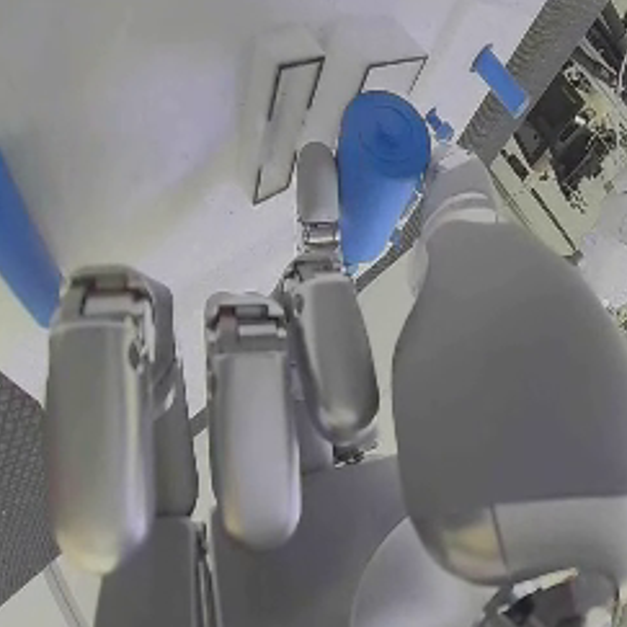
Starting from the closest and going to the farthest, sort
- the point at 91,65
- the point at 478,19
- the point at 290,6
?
the point at 91,65, the point at 290,6, the point at 478,19

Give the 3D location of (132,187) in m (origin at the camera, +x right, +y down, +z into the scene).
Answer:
(-0.060, -0.031, 0.105)

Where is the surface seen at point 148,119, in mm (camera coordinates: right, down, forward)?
(-50, -43, 91)

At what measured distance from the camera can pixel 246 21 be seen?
86 mm

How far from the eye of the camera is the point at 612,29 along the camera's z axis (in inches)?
15.37

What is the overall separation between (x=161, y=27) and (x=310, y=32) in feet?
0.17

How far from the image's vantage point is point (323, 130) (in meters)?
0.13

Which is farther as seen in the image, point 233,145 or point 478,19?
point 478,19

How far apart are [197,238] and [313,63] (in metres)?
0.08

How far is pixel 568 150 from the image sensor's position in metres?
1.31

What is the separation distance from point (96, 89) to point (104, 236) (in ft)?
0.15

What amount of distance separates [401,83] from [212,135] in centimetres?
7.8

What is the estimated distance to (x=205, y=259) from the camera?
0.17 metres

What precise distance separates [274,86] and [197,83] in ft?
0.08

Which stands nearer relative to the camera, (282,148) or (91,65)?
(91,65)

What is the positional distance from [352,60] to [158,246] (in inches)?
3.70

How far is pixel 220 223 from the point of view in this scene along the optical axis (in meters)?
0.16

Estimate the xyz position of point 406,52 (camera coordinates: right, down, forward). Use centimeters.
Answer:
(3.4, -8.1, 11.6)

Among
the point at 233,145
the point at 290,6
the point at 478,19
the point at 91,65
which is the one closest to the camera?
the point at 91,65

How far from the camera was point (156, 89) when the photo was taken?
0.09m

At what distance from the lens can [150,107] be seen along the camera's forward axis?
8.8 cm

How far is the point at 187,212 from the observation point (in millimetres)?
134

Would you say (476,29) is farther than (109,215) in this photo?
Yes
